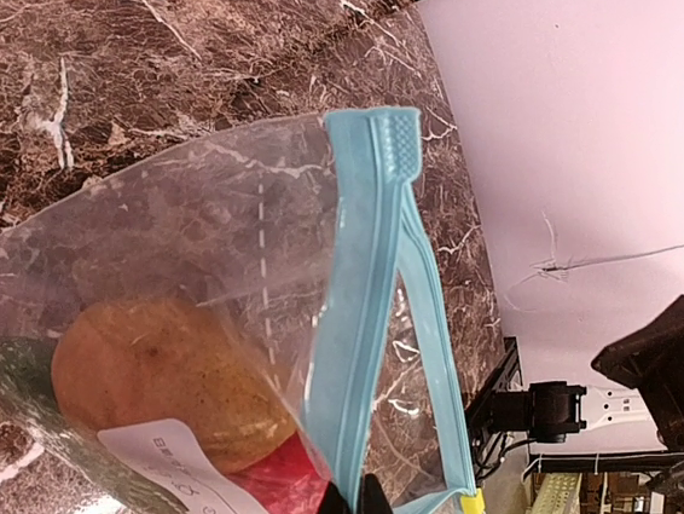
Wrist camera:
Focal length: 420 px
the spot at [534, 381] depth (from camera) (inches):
29.2
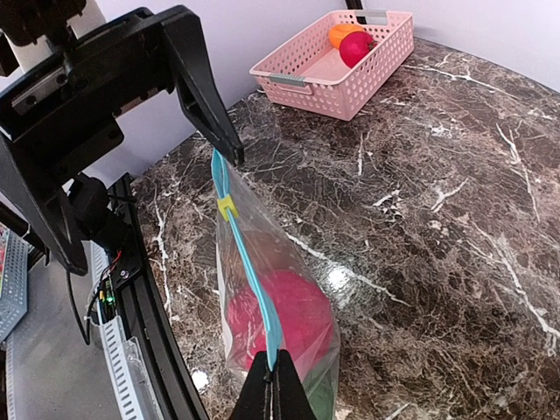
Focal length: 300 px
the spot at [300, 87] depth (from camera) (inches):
18.0
